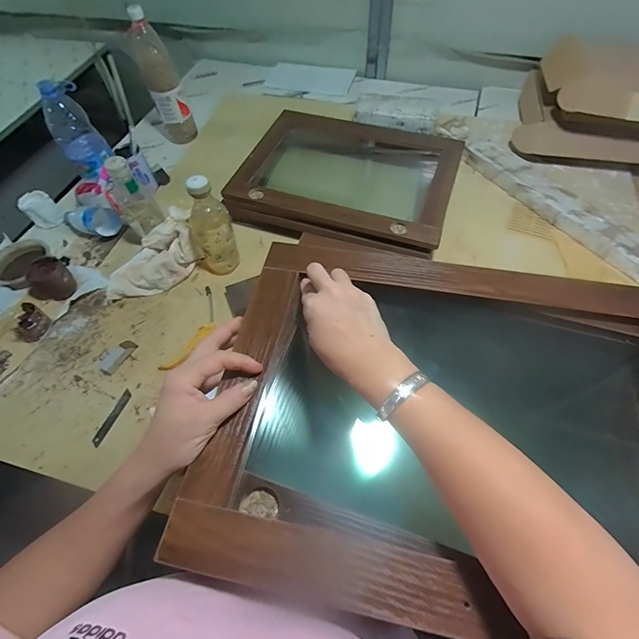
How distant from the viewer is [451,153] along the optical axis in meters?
0.792

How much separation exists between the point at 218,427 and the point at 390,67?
1.329 meters

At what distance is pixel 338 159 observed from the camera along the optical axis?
133.6 cm

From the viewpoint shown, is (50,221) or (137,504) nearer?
(137,504)

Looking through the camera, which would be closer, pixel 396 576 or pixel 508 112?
pixel 396 576

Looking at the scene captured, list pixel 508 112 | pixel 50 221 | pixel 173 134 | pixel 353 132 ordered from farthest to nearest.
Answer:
pixel 353 132 > pixel 508 112 > pixel 173 134 > pixel 50 221

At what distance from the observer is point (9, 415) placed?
0.617 m

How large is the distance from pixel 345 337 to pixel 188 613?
0.788 feet

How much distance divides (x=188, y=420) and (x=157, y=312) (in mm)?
471

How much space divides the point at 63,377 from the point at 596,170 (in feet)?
4.291

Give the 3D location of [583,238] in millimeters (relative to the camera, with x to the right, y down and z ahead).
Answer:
(574, -175, 762)

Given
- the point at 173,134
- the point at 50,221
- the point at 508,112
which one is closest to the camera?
the point at 50,221

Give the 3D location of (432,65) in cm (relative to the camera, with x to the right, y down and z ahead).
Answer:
(37.9, -85.4, 117.8)

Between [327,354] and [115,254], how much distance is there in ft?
2.257

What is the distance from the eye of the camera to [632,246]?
2.339ft

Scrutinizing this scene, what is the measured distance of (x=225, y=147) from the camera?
3.256 feet

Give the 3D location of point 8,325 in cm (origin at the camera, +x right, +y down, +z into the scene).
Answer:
(-60.8, 1.2, 68.5)

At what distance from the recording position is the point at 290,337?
1.289 ft

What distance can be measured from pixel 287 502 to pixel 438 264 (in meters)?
0.314

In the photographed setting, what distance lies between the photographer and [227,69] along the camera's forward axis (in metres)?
1.282

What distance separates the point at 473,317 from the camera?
44.1cm

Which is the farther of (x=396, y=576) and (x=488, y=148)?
(x=488, y=148)

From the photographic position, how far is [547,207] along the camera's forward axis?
807mm
